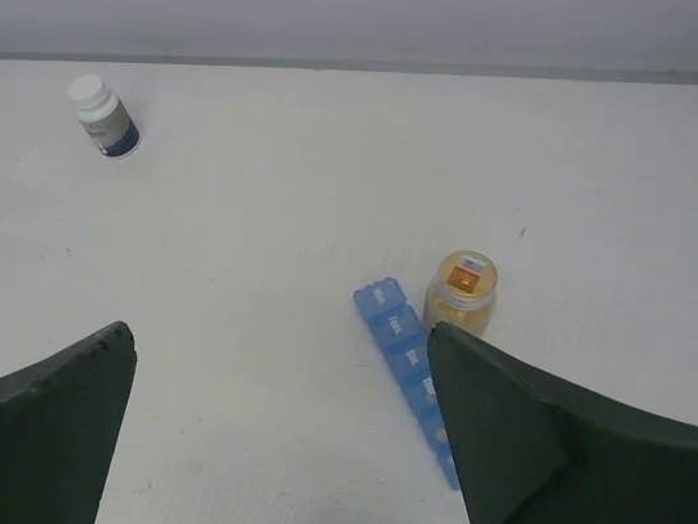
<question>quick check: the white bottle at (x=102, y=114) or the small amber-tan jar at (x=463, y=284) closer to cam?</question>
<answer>The small amber-tan jar</answer>
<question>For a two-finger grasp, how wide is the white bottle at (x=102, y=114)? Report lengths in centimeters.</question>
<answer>4.7 centimeters</answer>
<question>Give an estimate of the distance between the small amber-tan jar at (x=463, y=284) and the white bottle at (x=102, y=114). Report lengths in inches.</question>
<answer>16.1 inches</answer>
